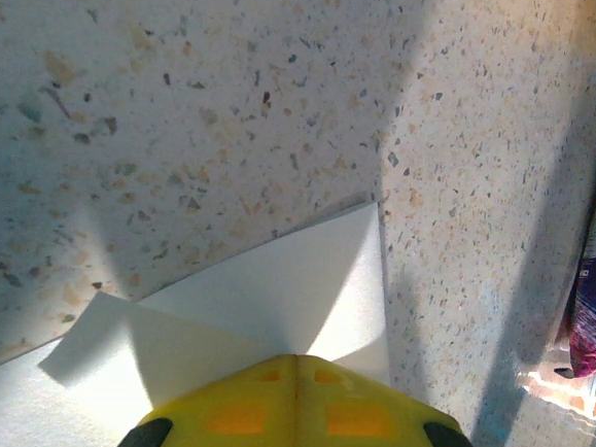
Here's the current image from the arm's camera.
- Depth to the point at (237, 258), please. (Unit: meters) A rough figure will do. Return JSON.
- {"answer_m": 0.08}
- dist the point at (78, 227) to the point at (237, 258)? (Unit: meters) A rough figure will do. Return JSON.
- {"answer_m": 0.03}
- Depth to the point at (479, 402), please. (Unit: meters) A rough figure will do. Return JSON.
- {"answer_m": 0.18}
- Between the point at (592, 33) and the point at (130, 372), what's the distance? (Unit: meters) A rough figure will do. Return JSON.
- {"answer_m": 0.26}
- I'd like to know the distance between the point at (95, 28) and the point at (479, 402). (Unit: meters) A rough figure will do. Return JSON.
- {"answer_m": 0.20}
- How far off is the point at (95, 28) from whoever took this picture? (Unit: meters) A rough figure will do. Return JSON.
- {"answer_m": 0.06}
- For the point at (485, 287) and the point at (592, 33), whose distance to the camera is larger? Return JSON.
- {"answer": "point at (592, 33)"}
